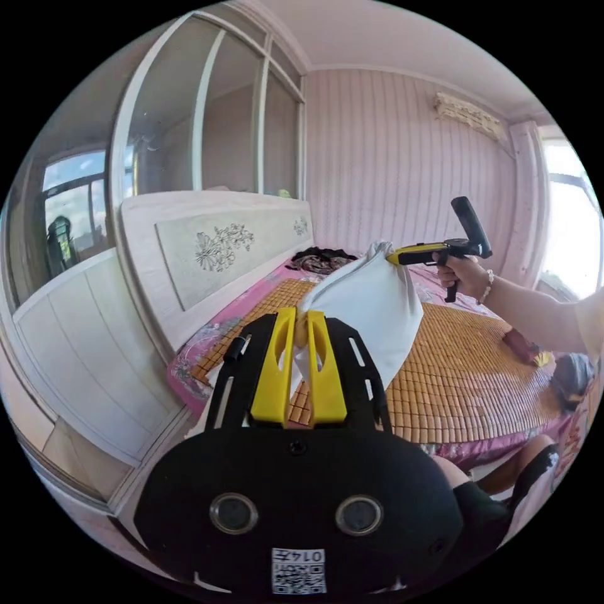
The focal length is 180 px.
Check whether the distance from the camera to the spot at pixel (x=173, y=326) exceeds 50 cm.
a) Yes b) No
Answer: a
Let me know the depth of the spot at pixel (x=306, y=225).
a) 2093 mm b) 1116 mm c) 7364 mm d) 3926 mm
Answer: a
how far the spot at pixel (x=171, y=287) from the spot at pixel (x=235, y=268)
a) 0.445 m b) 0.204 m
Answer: a
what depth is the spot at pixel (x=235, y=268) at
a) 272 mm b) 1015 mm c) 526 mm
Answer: b
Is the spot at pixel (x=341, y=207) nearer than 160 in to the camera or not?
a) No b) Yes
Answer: b
